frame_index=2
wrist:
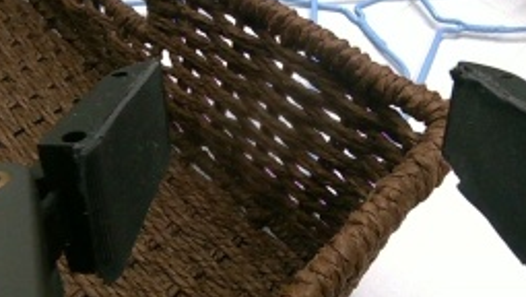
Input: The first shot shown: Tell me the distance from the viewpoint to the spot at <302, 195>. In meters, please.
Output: Around 0.187 m
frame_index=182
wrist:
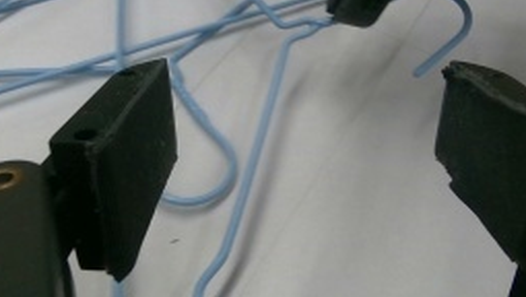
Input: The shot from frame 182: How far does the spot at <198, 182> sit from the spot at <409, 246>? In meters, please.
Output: Around 0.114 m
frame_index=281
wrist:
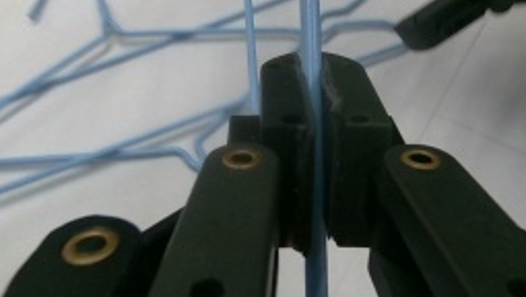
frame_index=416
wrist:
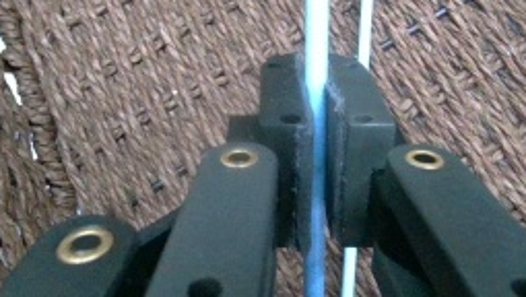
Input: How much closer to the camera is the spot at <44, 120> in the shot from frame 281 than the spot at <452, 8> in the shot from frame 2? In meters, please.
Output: 0.070 m
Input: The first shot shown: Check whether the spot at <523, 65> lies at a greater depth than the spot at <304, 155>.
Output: Yes
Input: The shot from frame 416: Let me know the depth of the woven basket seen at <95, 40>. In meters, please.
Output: Around 0.182 m
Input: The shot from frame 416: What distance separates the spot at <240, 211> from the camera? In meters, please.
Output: Around 0.068 m
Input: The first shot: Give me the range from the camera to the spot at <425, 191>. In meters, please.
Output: Around 0.108 m
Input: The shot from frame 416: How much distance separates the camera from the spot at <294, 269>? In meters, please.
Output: Around 0.159 m
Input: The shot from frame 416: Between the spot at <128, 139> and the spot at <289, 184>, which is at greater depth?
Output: The spot at <128, 139>
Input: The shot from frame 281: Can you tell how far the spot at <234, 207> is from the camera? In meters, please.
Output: Around 0.069 m
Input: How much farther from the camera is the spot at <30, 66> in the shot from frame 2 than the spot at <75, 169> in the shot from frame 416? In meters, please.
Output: 0.108 m
